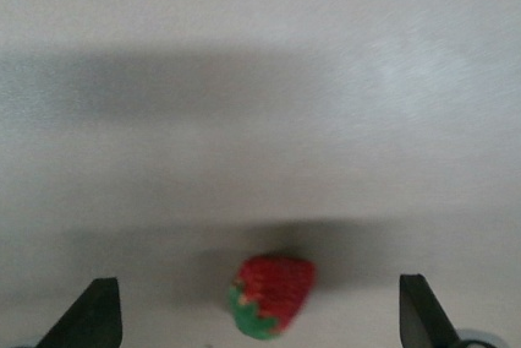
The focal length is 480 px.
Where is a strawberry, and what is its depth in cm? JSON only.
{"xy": [270, 287], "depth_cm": 18.6}
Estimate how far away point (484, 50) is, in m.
0.201
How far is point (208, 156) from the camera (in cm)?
20.2
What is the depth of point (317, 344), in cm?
21.0
